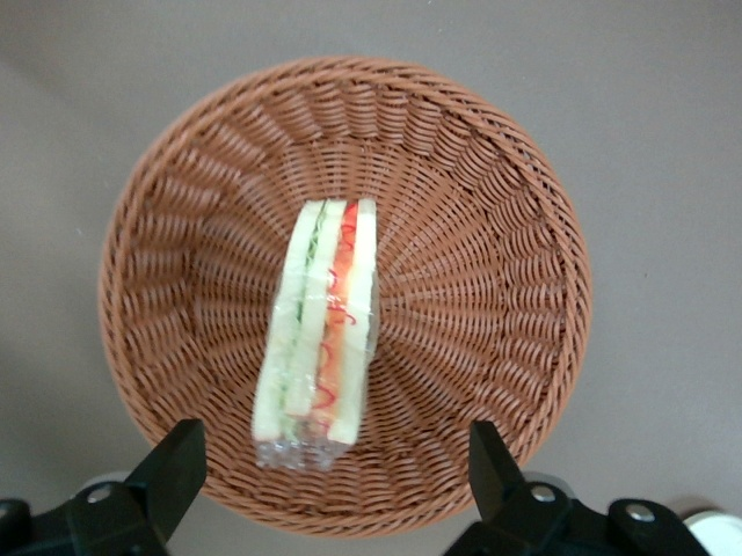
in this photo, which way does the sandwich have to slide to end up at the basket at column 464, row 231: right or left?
Right
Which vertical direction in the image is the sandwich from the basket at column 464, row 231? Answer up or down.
Down
